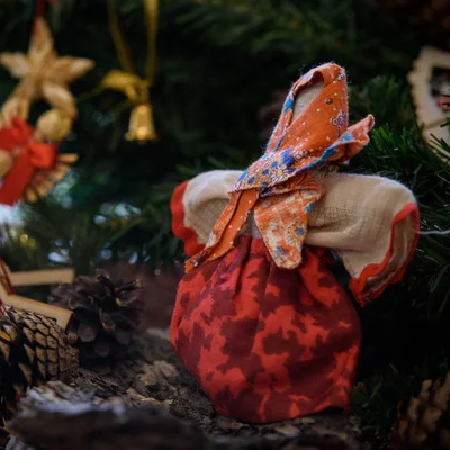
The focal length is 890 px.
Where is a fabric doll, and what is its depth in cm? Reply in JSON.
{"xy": [286, 262], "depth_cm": 34.3}
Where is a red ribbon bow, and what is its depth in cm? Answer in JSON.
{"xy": [24, 155], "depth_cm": 52.4}
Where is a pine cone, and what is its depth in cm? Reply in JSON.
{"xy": [19, 359], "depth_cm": 33.7}
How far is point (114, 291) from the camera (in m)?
0.39
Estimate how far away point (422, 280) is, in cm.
35.7
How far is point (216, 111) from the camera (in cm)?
58.3
